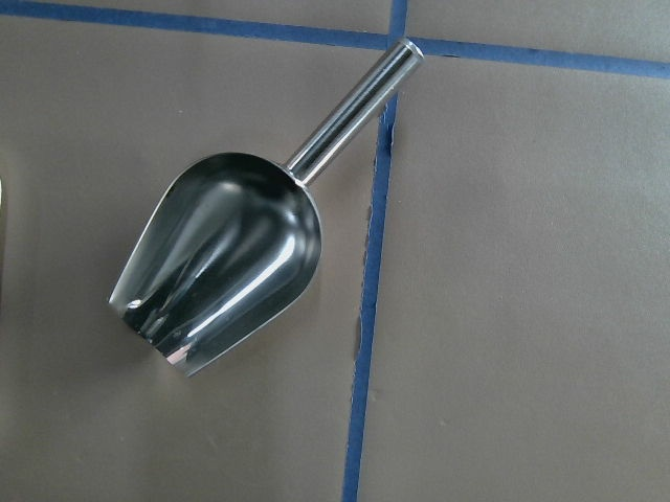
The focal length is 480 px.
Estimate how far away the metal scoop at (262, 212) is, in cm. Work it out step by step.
Physical size ≈ 23.5 cm
Edges: (140, 334), (421, 54)
Size in the image = √((421 - 140)² + (334 - 54)²) = 397 px
Depth = focal length × physical size / size in the image = 480 × 23.5 / 397 = 28.4 cm
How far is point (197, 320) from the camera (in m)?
0.30
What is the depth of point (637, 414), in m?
0.32
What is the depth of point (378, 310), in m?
0.32
